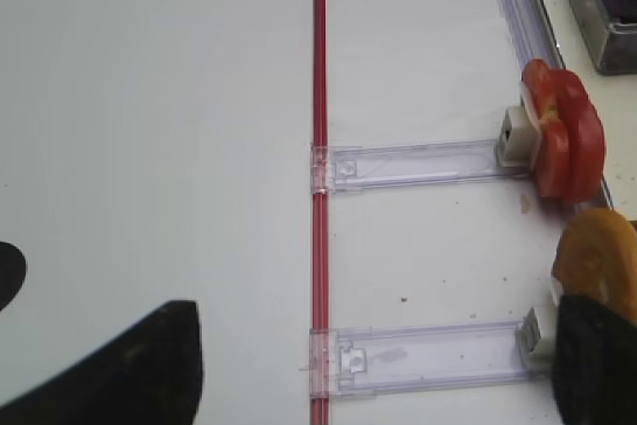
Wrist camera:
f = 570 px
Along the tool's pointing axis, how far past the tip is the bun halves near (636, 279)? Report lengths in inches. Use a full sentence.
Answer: Counting only the direction the gripper points, the bun halves near (636, 279) is ahead of the jaw tips by 4.7 inches.
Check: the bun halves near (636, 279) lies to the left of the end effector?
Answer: No
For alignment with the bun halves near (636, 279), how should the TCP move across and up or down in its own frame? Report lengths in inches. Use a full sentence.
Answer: The sideways and vertical offset from the gripper's axis to the bun halves near (636, 279) is 4.5 inches right and 2.1 inches down.
